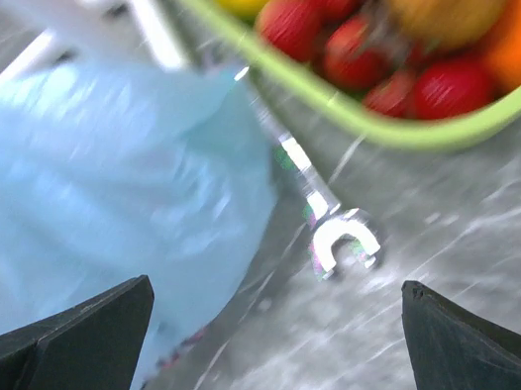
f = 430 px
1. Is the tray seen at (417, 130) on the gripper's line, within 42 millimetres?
No.
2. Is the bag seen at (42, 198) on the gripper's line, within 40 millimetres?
No.
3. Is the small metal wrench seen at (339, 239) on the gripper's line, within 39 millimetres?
No.
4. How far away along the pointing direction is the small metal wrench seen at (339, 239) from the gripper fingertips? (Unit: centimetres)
9.5 centimetres.
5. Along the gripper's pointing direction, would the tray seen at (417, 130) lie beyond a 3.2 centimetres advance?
Yes.
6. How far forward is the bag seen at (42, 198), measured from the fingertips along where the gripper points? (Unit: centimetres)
It's 5.9 centimetres.
